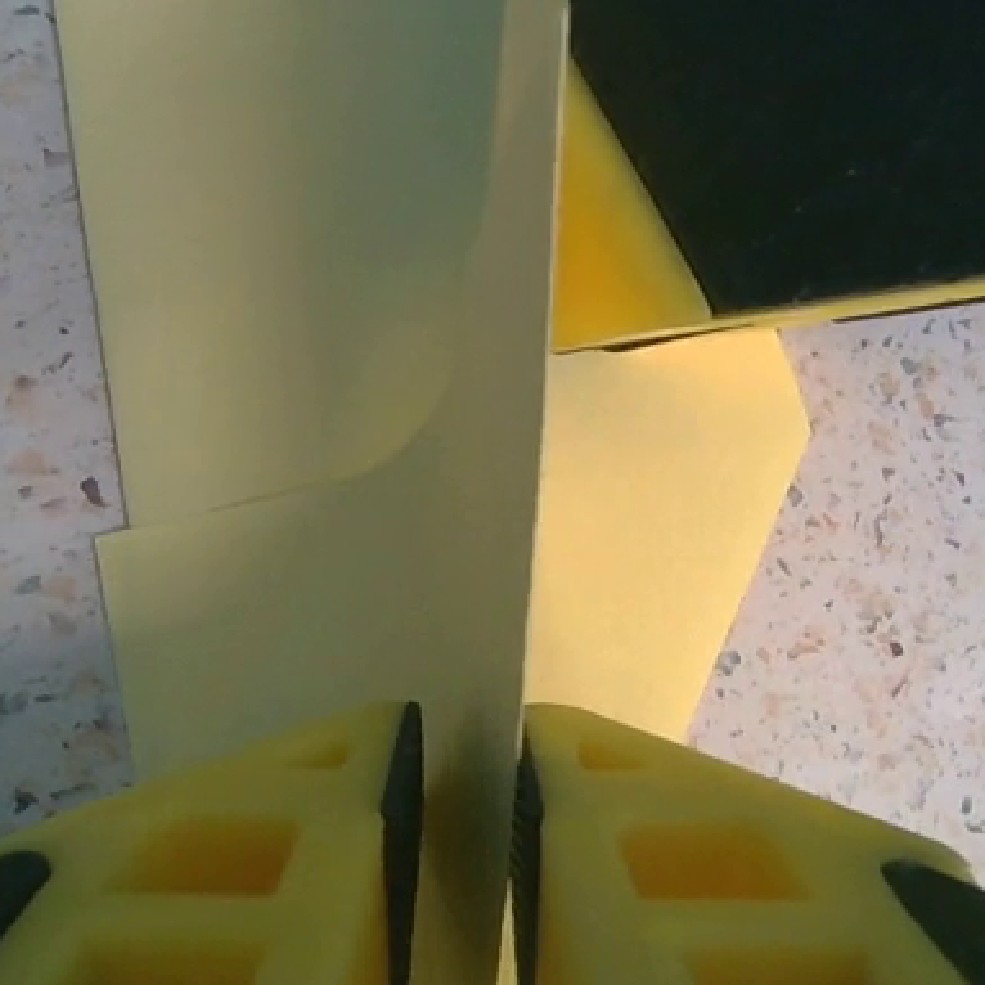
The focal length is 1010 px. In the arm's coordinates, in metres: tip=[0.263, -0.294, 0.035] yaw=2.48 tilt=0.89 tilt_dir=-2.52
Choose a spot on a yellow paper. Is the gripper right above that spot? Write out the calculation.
Yellow paper: at (315, 73)
Going straight down, the gripper lands at: (463, 754)
Gap right in the image ≈ -0.014 m
Gap up in the image ≈ 0.090 m
Image right, in the arm's axes = (cos(yaw), sin(yaw)) = (cos(2.48), sin(2.48)) = (-0.789, 0.614)
Image up, in the arm's axes = (-sin(yaw), cos(yaw)) = (-0.614, -0.789)
Move = gap right × image right + gap up × image up = -0.014 × (-0.789, 0.614) + 0.090 × (-0.614, -0.789) = (-0.044, -0.080) m
New position = tip + move = (0.263, -0.294) + (-0.044, -0.080) = (0.219, -0.374) m
Distance to move = √((-0.044)² + (-0.080)²) = 0.091 m
Lined up (within 0.02 m)? 0.091 ≥ 0.02, so no
